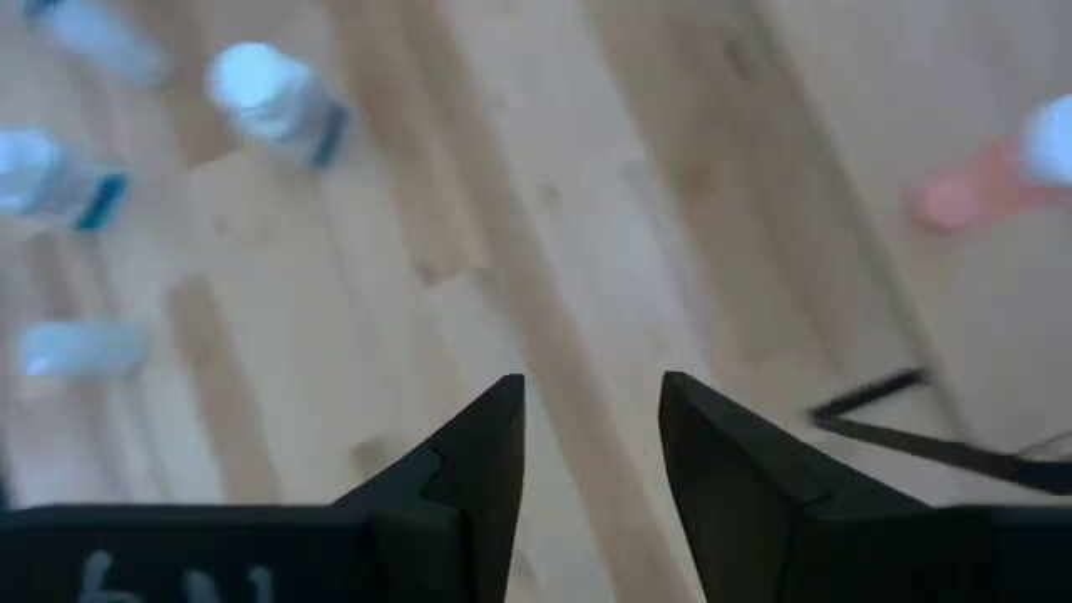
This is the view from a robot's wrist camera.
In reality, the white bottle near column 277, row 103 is 51 mm wide.
